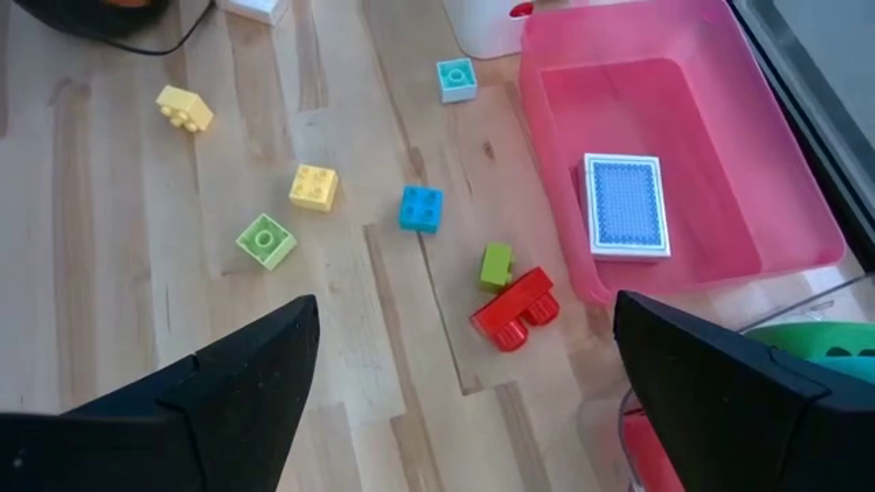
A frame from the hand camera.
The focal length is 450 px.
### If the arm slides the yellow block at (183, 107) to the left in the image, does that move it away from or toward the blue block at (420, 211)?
Away from.

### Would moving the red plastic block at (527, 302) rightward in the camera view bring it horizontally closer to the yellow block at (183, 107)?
No.

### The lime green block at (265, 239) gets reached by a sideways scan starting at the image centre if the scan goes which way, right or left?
Left.

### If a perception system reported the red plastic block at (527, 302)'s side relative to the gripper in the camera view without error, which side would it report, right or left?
Right.

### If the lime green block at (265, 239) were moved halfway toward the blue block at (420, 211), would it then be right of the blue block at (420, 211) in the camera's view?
No.

